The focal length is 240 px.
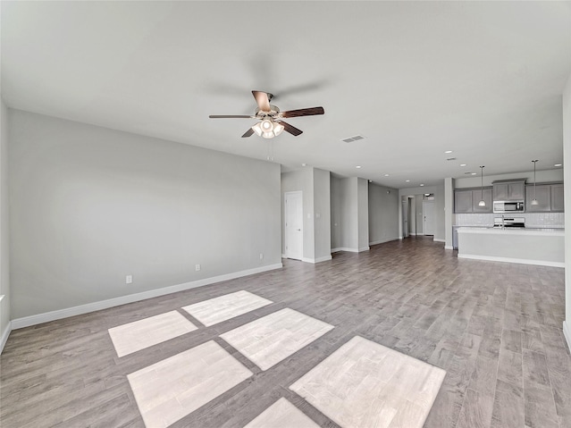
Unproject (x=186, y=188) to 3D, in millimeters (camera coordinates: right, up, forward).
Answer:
(-1899, 494, 4515)

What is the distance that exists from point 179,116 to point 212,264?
2.88 metres

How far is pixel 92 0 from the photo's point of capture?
59.8 inches

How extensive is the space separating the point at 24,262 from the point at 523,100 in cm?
658

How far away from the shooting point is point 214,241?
4.93 m

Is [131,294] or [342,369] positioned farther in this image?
[131,294]

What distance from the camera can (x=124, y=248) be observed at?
380 cm

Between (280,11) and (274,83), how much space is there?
85cm

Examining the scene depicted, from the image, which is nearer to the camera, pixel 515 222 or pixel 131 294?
pixel 131 294

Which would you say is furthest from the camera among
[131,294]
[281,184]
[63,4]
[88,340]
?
[281,184]

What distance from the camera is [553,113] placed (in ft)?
10.5

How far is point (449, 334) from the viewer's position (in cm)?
272

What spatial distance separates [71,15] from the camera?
1.64 meters

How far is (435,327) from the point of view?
2889mm

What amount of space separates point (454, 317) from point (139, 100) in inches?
192

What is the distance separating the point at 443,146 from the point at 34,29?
5926 mm

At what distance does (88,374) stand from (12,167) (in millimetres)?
2780

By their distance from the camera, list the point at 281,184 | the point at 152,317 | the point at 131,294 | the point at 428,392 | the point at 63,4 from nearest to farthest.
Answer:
the point at 63,4
the point at 428,392
the point at 152,317
the point at 131,294
the point at 281,184

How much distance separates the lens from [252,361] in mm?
2263

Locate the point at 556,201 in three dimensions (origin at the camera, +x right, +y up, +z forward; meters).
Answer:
(8.42, 0.39, 7.32)

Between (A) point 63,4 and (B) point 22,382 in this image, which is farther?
(B) point 22,382

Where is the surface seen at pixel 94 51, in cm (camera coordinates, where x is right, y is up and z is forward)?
(-161, 137, 199)

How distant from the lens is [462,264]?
6.37 meters
